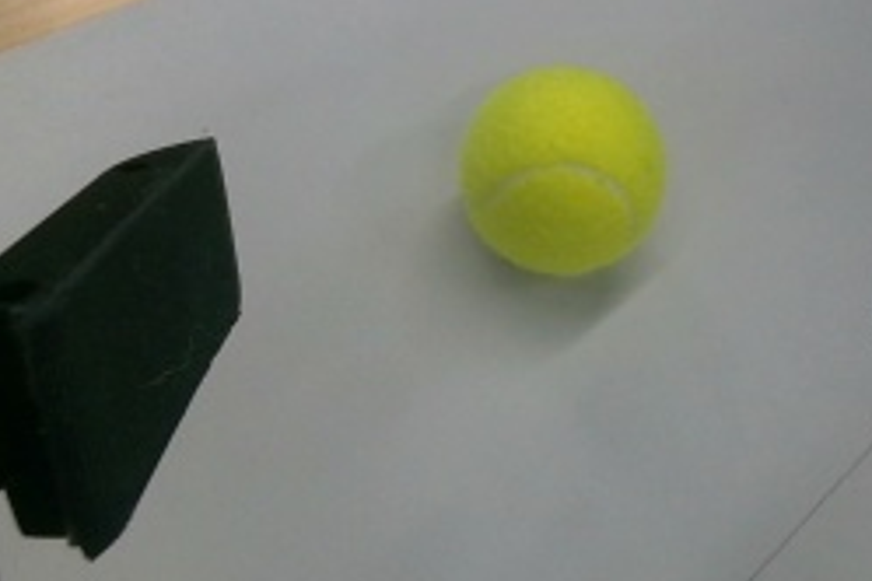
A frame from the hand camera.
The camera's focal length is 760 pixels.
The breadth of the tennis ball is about 6 centimeters.
